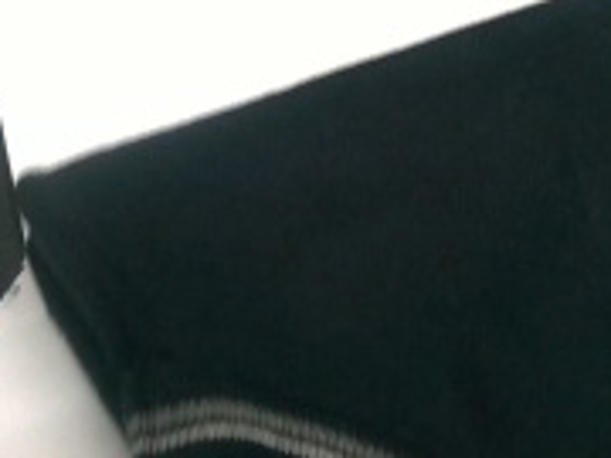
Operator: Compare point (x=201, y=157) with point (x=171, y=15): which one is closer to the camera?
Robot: Point (x=201, y=157).
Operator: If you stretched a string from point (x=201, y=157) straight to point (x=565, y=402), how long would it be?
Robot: 13.0 centimeters.
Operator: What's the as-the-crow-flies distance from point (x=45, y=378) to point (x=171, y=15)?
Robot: 16.2 centimeters.
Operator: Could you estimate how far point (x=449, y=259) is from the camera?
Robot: 23.6 centimeters.
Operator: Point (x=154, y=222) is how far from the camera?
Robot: 21.3 centimeters.
